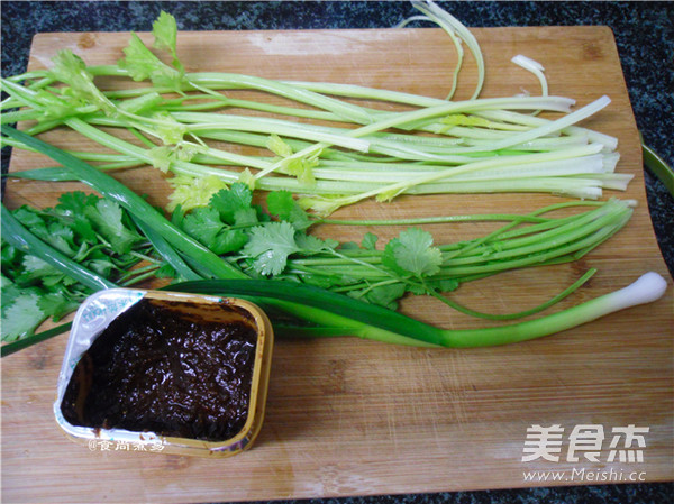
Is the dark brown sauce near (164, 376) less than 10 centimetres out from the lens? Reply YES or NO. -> NO
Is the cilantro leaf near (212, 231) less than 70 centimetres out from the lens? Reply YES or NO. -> YES
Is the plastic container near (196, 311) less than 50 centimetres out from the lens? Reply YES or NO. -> YES
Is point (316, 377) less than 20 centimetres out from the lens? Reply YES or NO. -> NO
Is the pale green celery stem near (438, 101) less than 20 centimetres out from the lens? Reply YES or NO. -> NO
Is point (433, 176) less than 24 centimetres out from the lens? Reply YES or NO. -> NO
